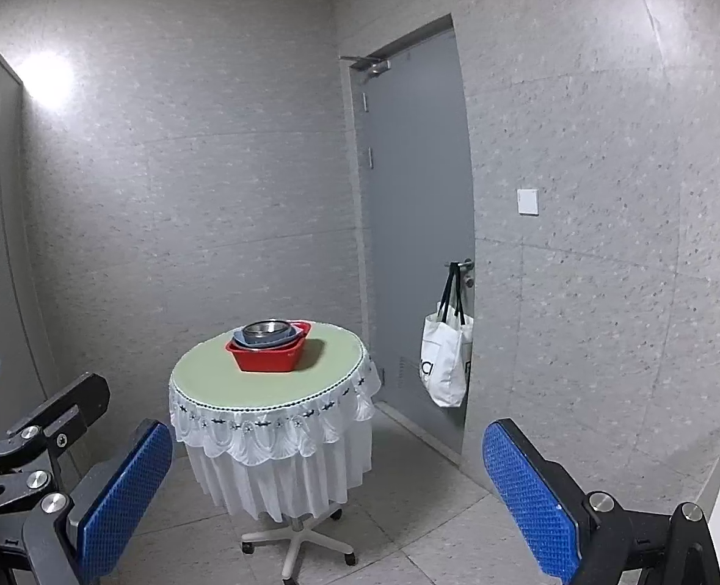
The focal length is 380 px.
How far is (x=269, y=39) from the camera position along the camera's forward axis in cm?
175.3

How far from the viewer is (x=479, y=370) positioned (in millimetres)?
1605

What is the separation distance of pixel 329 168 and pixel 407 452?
1.696 meters

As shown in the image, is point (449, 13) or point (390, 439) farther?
point (390, 439)

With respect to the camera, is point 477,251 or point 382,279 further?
point 382,279

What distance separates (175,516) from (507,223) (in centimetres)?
199.1

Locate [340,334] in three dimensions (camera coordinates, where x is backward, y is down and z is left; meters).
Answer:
(-1.262, 0.140, 0.065)

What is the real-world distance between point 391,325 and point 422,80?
1.402 metres

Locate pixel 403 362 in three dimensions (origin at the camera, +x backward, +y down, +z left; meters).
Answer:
(-2.218, 0.414, -0.262)

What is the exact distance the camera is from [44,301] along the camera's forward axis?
1.408 m

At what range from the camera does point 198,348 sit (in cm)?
121.1

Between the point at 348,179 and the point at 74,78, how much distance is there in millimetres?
1688

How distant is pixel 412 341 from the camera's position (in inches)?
83.16

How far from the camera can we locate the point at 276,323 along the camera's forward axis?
110.0cm

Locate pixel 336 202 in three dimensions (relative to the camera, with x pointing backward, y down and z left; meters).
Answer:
(-2.174, -0.530, 0.135)

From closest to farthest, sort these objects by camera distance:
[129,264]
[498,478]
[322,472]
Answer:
[498,478] < [322,472] < [129,264]

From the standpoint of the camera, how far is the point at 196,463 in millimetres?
958

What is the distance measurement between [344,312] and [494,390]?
1100mm

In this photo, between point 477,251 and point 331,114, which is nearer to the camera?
point 477,251

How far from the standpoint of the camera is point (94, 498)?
0.065 metres

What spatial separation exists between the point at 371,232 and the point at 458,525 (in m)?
1.676

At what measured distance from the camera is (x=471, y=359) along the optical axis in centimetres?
165.7

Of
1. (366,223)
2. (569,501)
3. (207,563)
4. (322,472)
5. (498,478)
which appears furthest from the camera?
(366,223)
